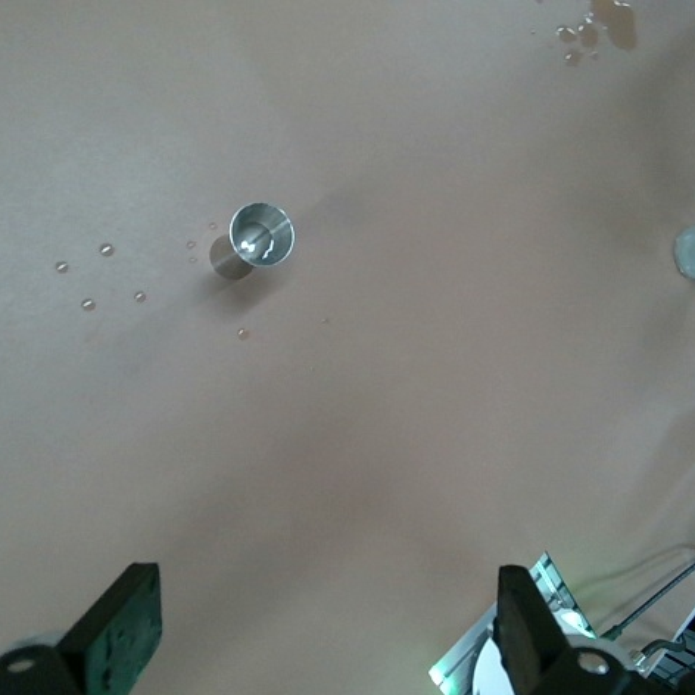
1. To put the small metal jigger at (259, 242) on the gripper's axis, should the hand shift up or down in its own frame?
up
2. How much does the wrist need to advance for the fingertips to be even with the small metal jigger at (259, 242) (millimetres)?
267mm
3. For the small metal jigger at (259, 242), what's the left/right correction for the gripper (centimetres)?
7.0cm to the left
